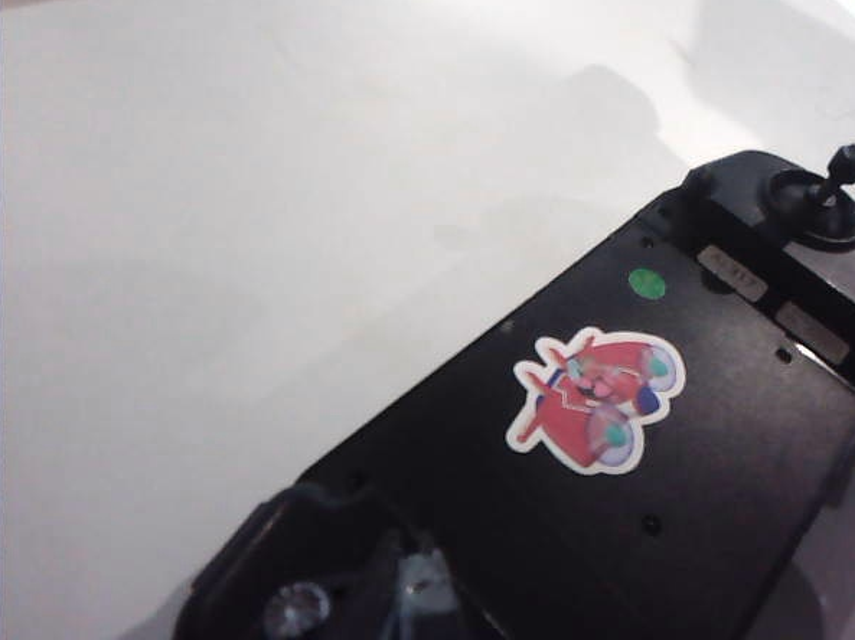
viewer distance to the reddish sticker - 15.4 cm
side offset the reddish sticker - 3.9 cm right
